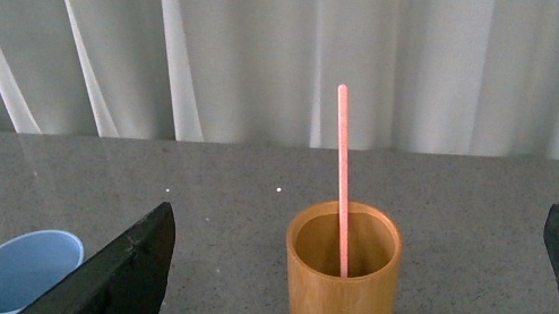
Between the pinkish-orange chopstick located at column 344, row 210 and the blue cup located at column 25, row 266, which has the larger pixel column number, counting from the image's left edge: the blue cup located at column 25, row 266 or the pinkish-orange chopstick located at column 344, row 210?
Answer:
The pinkish-orange chopstick.
Seen from the camera, is the motion left or right when the hand shifts sideways from where the pinkish-orange chopstick located at column 344, row 210 is to where the blue cup located at column 25, row 266 is?
Answer:
Left.
